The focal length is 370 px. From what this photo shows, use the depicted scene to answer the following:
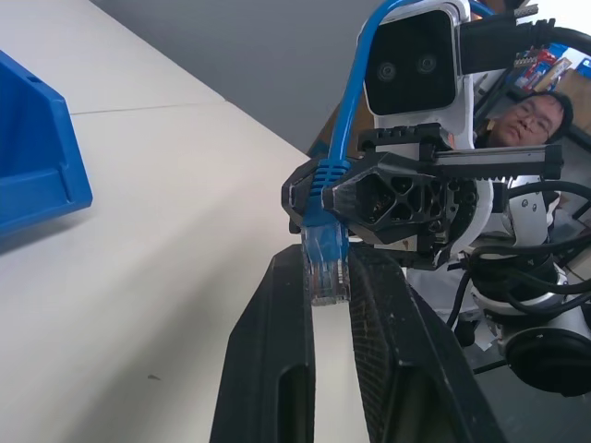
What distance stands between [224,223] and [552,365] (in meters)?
0.30

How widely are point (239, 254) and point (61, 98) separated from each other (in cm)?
16.8

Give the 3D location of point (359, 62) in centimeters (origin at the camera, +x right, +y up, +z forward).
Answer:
(2.2, 5.6, 12.6)

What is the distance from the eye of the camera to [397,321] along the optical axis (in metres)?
0.06

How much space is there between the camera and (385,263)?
80mm

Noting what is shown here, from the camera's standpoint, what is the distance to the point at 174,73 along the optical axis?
22.46 inches

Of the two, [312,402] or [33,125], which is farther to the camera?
[33,125]

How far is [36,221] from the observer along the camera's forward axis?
0.627 feet

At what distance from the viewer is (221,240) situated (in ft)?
1.02

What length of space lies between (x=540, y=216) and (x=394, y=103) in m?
0.16

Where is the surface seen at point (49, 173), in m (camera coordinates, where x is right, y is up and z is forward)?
(-0.135, 0.028, 0.198)

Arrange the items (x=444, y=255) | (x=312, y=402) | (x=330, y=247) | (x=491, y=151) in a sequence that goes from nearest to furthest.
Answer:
(x=312, y=402), (x=330, y=247), (x=491, y=151), (x=444, y=255)

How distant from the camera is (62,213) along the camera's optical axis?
0.674 feet

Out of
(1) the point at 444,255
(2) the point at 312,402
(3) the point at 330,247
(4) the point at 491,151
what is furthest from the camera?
(1) the point at 444,255

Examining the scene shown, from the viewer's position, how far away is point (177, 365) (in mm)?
203

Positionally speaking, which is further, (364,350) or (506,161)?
(506,161)

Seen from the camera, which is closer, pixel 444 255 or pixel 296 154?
pixel 444 255

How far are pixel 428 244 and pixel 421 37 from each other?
0.289 ft

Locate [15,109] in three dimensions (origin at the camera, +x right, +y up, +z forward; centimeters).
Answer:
(-16.9, 6.9, 21.6)

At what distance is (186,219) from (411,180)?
0.746ft

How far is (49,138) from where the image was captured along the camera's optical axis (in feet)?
0.69

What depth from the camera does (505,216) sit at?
25.2 cm

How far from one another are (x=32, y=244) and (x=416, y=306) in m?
0.23
